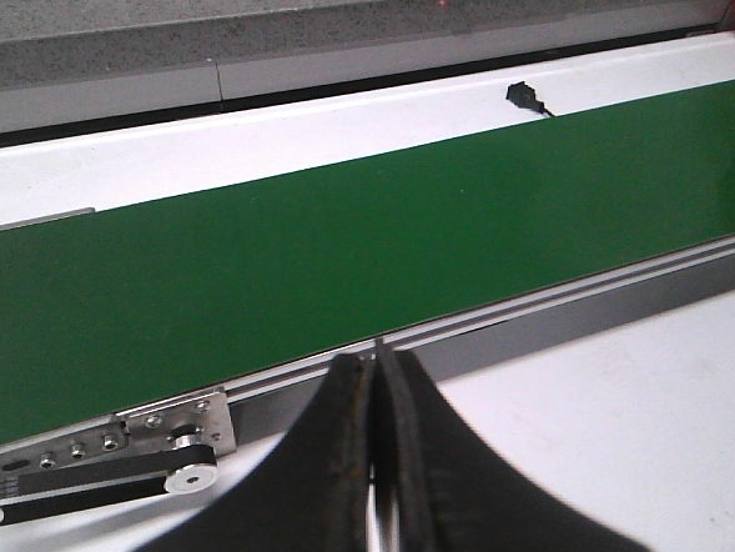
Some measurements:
Which would the camera see as farther away: point (386,215) or point (89,397)?
Options: point (89,397) | point (386,215)
Answer:
point (386,215)
point (413,98) further than 80cm from cam
Options: No | Yes
Answer:
No
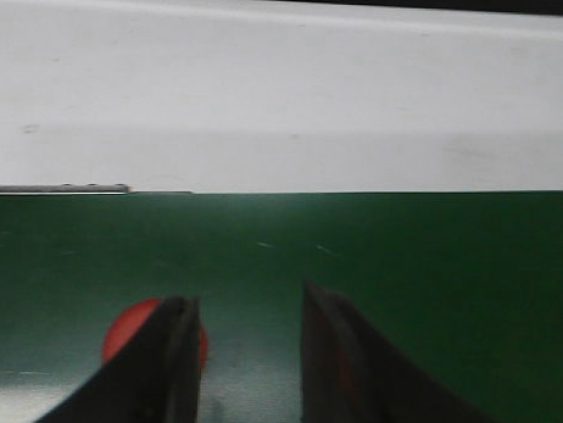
Which would the camera see as farther away: point (340,220) or point (367,45)?
Options: point (340,220) | point (367,45)
Answer:
point (367,45)
point (23,261) further than 10cm from cam
Options: No | Yes
Answer:
Yes
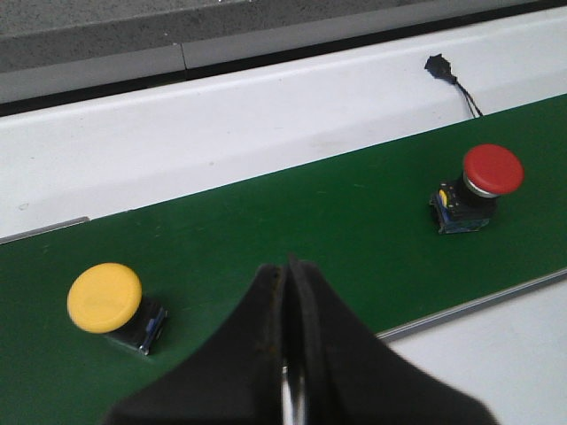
Which would the camera see as farther away: point (476,61) or point (16,143)?
Options: point (16,143) | point (476,61)
Answer:
point (476,61)
point (203,22) further than 22cm from cam
Options: No | Yes
Answer:
Yes
